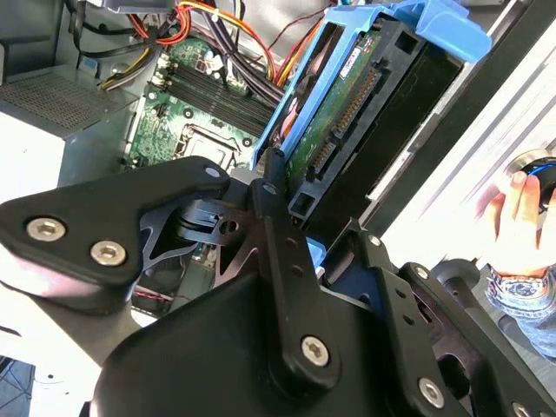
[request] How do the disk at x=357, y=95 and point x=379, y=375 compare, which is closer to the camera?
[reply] Should be point x=379, y=375.
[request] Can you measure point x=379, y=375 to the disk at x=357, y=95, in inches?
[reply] About 3 in.
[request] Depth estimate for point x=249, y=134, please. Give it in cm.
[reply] Point x=249, y=134 sits about 40 cm away.
